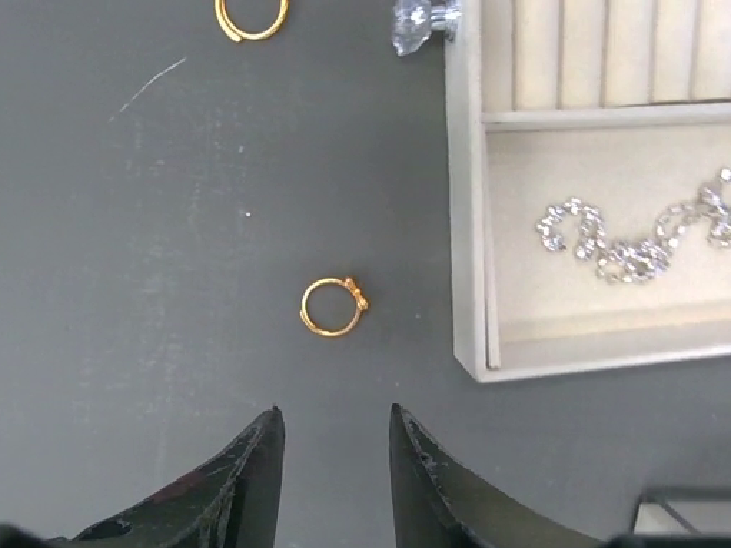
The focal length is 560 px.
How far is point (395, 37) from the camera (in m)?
0.17
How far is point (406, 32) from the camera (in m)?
0.17
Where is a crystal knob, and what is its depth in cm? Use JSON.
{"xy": [409, 36], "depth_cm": 16.9}
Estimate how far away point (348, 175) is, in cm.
19.4
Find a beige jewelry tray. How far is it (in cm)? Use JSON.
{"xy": [532, 311], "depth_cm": 21.0}
